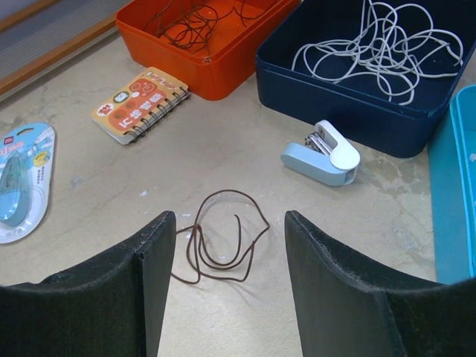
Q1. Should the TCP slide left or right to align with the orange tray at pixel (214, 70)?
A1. The answer is left.

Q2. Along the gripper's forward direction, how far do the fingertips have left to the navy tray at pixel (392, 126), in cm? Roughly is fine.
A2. Estimated 13 centimetres.

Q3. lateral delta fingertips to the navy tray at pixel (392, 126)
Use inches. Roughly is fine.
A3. Roughly 6 inches right.

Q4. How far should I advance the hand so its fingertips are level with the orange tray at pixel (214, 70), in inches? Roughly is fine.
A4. Roughly 9 inches.

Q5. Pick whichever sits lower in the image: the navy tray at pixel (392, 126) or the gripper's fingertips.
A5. In the image, the gripper's fingertips appear lower than the navy tray at pixel (392, 126).

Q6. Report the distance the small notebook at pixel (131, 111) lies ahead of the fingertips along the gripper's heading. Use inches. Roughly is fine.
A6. Roughly 9 inches ahead of the tips.

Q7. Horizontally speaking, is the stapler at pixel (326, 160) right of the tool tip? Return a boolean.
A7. true

